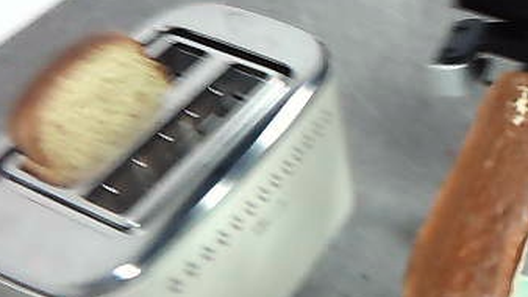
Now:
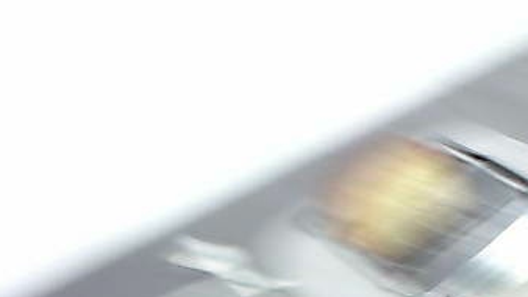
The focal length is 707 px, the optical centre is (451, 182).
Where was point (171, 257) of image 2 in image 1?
out of view
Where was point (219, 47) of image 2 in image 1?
out of view
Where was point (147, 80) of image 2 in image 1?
out of view
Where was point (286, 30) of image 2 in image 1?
out of view
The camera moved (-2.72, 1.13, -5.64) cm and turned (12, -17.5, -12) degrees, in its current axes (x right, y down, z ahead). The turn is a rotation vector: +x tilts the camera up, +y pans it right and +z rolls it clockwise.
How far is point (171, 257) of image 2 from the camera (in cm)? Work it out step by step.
In image 1: out of view, so can't triangulate
Depth ≈ 81.3 cm
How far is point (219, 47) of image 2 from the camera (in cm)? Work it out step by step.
In image 1: out of view, so can't triangulate
Depth ≈ 83.3 cm
